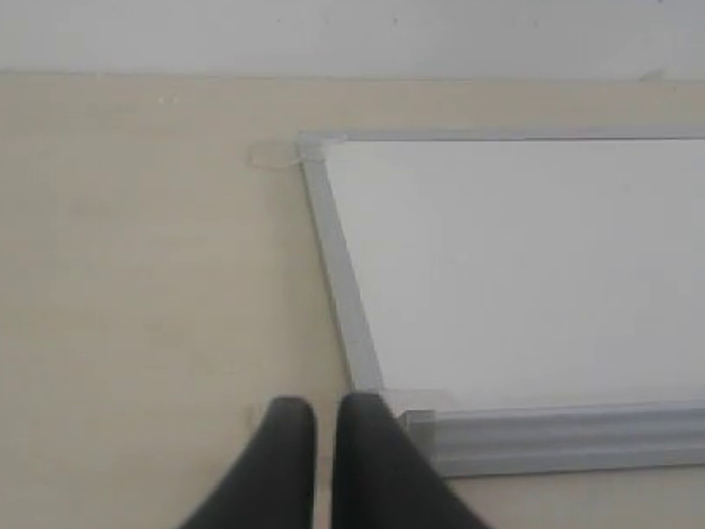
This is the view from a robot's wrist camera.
How far into the scene is point (505, 524), counting from the camera?
A: 1.38 metres
B: 0.67 metres
C: 0.16 metres
D: 0.33 metres
Answer: D
Is the whiteboard at (592, 264) out past 0.7 metres from the camera?
A: No
B: Yes
Answer: A
What depth does the camera see point (168, 12) at?
A: 0.63 metres
B: 0.44 metres
C: 0.30 metres
Answer: A
Has point (116, 180) got more than 0.9 metres of space between it and the camera?
A: No
B: Yes
Answer: A
depth of point (57, 414)
A: 0.36 metres
B: 0.23 metres
Answer: A
Find how much deeper point (452, 95) is than point (286, 214) in this image.
A: 0.29 metres
B: 0.16 metres
Answer: B
dist point (504, 116) to the whiteboard at (592, 264)?
A: 0.30 metres
B: 0.20 metres
Answer: B
